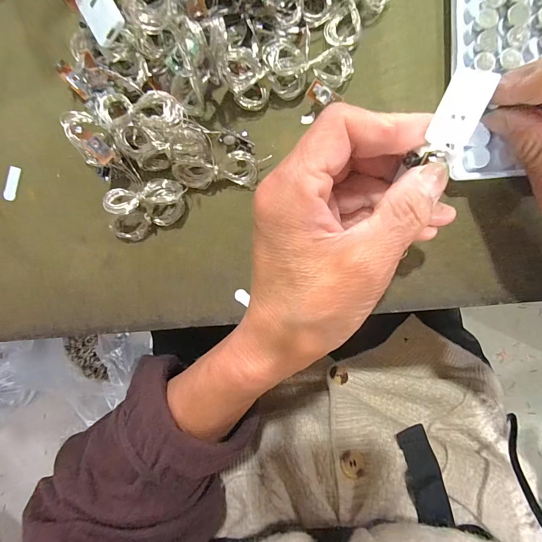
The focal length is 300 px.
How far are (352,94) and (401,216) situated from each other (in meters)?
0.103

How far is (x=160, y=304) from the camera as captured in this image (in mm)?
206

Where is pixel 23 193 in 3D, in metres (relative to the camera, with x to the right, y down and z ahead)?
(-0.168, -0.053, 0.202)

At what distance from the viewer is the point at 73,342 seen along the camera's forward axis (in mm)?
763

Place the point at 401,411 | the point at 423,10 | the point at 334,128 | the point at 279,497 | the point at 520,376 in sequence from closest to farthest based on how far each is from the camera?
1. the point at 334,128
2. the point at 423,10
3. the point at 279,497
4. the point at 401,411
5. the point at 520,376

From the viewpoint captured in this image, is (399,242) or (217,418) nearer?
(399,242)

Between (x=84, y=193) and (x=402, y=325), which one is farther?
(x=402, y=325)

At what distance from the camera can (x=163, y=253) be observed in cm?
20.2

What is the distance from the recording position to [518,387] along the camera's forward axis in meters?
0.931

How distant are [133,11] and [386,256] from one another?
0.173 meters

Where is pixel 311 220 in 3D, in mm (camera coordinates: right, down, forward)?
(17, -22, 129)

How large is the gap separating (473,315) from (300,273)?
39.03 inches

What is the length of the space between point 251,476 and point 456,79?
0.311 meters

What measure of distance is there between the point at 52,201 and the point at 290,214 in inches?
6.89

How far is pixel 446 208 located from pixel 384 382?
0.754 ft

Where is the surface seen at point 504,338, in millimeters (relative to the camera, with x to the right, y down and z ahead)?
(678, 191, 908)

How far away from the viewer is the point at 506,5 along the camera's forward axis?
6.24 inches

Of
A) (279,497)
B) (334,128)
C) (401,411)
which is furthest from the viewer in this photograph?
(401,411)

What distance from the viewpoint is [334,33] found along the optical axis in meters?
0.173

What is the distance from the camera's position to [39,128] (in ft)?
0.645

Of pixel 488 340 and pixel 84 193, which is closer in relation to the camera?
pixel 84 193

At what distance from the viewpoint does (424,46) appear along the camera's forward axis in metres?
0.177

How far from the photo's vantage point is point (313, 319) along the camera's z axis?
0.130 metres
